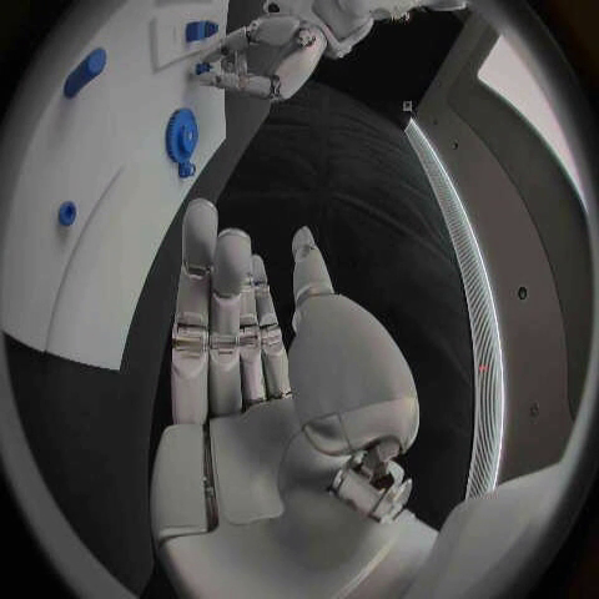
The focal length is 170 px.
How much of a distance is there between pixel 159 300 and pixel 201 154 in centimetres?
20.5

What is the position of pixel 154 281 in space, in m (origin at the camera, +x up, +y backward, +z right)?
(0.020, -0.191, -0.204)

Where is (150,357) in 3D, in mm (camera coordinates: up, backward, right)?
(-76, -202, -232)

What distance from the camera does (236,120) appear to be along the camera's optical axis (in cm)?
29.8

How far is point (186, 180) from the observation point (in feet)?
0.66

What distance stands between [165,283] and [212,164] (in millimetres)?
211

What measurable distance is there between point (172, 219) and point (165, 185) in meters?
0.05

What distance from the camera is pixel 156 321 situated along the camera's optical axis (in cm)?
21.2

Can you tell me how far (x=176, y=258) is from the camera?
0.24m

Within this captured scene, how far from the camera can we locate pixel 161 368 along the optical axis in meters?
0.24

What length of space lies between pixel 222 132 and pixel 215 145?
34 mm

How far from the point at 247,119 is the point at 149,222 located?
0.39m

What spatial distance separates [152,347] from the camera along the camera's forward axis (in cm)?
20.8

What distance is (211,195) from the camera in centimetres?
31.2

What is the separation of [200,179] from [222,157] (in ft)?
0.33

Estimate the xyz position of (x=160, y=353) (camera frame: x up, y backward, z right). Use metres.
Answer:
(-0.077, -0.230, -0.235)

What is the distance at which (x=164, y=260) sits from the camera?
204 mm

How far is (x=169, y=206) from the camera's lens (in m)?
0.18
